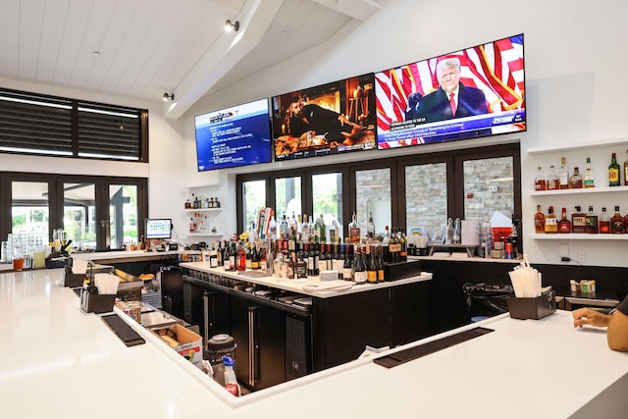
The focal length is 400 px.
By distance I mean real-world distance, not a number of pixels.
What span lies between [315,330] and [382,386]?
5.07 ft

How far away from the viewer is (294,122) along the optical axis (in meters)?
5.25

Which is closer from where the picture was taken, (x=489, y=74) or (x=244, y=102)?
(x=489, y=74)

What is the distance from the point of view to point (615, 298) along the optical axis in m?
3.00

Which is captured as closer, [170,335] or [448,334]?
[448,334]

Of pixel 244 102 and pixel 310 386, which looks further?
pixel 244 102

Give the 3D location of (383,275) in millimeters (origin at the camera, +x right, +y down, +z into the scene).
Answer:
(507, 482, 2910)

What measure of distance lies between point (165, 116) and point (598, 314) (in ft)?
23.3

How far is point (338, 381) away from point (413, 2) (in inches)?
176

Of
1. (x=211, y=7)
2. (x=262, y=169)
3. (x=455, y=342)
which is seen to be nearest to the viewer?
(x=455, y=342)

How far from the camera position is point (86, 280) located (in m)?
2.48

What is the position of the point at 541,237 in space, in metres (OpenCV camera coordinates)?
(2.00, 0.25, 3.49)

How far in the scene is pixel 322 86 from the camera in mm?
4887

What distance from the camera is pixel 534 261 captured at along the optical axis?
3.67 m

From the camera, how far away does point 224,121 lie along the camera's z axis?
19.9 ft

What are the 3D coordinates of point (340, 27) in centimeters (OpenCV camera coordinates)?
(35, -236, 516)

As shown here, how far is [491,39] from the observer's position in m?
3.89

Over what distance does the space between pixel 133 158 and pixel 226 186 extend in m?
1.76

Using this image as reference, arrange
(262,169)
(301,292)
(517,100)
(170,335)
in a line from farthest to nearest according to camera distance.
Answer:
1. (262,169)
2. (517,100)
3. (301,292)
4. (170,335)

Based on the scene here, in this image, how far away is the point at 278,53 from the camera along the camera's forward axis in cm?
559

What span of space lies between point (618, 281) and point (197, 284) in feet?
12.5

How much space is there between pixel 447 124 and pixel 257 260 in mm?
2287

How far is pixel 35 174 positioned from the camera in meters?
6.07
